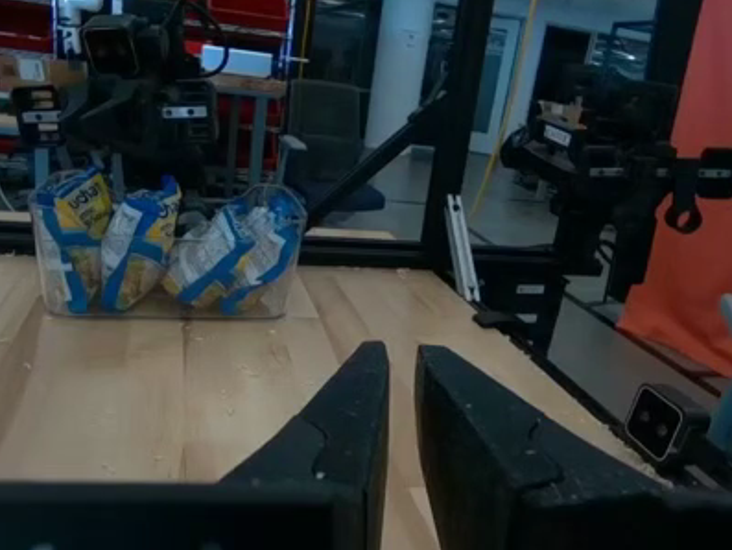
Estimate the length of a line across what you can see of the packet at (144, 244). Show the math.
Physical size ≈ 5.6 cm
Edge pixels: (106, 233), (168, 251)
Apparent size = √((168 − 106)² + (251 − 233)²) = 65 px
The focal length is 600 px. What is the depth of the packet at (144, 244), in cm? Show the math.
Distance from the camera = focal length × physical size / apparent size = 600 × 5.6 / 65 = 51.7 cm
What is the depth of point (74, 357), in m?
0.489
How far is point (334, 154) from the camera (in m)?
3.569
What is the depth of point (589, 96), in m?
0.760
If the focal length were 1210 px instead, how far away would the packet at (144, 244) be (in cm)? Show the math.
Distance from the camera = focal length × physical size / apparent size = 1210 × 5.6 / 65 = 104.2 cm
